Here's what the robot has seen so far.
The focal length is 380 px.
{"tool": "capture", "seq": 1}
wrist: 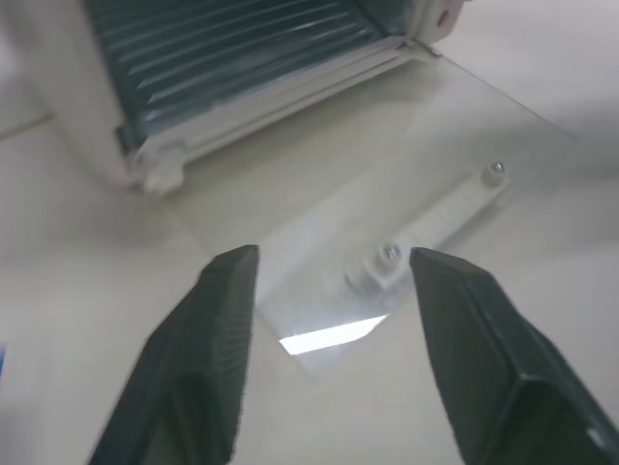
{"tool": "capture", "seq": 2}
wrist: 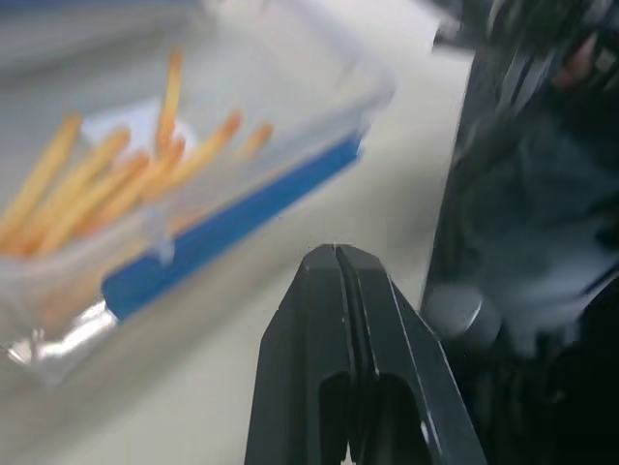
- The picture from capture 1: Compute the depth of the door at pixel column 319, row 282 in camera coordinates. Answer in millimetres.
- Roughly 204 millimeters.
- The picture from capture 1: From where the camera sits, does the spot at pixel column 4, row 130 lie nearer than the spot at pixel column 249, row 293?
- no
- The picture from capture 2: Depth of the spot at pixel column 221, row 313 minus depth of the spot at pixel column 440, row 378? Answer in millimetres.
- 123 millimeters, approximately.
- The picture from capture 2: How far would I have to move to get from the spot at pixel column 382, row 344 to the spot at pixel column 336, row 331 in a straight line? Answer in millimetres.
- I'd say 8 millimeters.
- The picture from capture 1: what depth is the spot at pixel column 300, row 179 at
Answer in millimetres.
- The depth is 244 millimeters.
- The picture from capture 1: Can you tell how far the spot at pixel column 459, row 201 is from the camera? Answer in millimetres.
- Around 240 millimeters.
